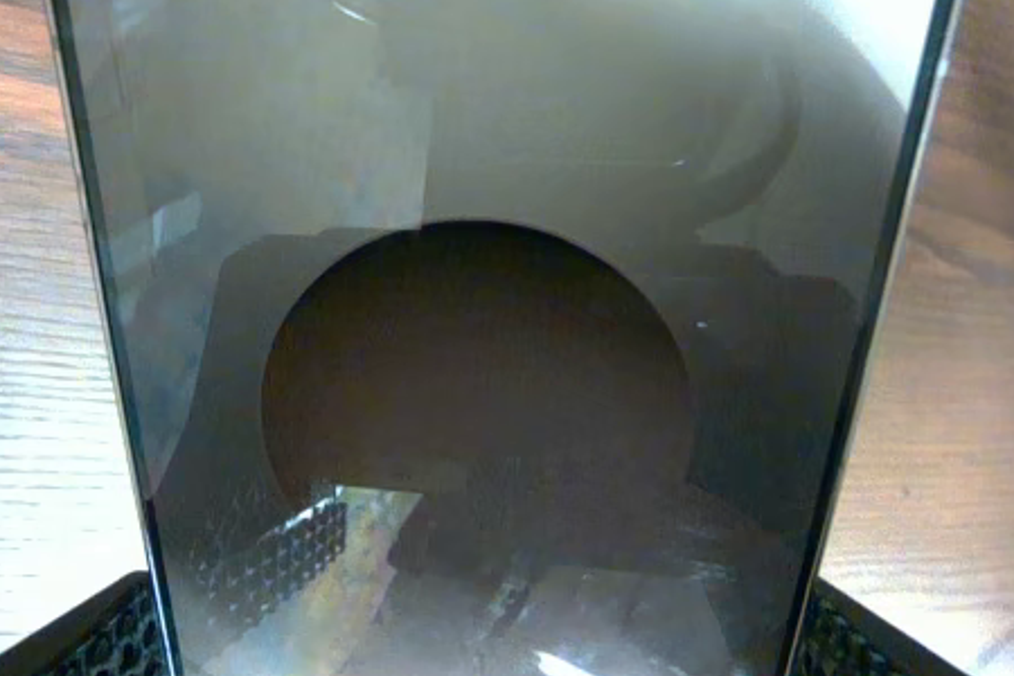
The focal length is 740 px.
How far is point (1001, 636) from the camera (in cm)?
39.0
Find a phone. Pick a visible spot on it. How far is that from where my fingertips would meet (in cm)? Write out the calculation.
Where the fingertips would meet: pixel (471, 618), depth ≈ 9.5 cm
Phone: pixel (496, 188), depth ≈ 7.7 cm
Forward = object depth − fingertip depth = 7.7 − 9.5 = -1.8 cm
Right of the fingertips ≈ 0.3 cm
Down from the fingertips ≈ -5.2 cm
Straight-line distance = √(forward² + right² + down²) = √((-1.8)² + 0.3² + (-5.2)²) = 5.5 cm
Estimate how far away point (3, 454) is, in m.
0.203
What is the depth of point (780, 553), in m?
0.092
